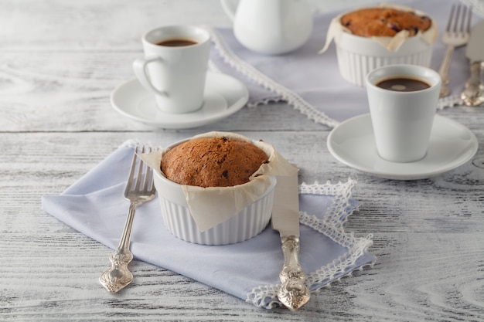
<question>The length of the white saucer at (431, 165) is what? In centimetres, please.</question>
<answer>around 13.3 centimetres</answer>
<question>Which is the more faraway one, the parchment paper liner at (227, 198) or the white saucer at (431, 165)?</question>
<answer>The white saucer lies farther out.</answer>
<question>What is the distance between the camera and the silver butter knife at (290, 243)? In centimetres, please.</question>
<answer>Roughly 76.2 centimetres from the viewpoint.</answer>
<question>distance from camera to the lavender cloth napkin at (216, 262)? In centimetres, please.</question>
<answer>Roughly 75.2 centimetres.</answer>
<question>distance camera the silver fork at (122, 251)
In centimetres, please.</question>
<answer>76.3 centimetres from the camera.</answer>
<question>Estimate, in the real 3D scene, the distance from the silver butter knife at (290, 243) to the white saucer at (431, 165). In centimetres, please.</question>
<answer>Roughly 18.0 centimetres.</answer>
